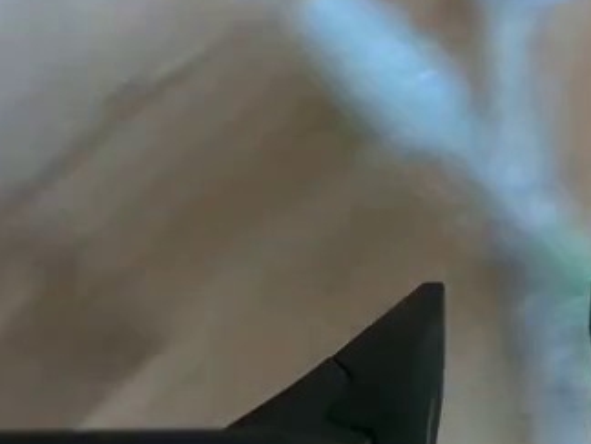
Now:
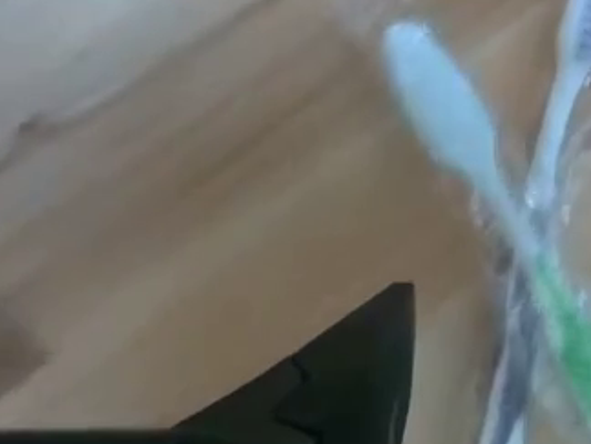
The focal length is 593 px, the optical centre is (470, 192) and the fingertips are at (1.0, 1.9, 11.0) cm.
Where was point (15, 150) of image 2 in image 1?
[106, 122]
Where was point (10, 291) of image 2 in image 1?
[114, 276]
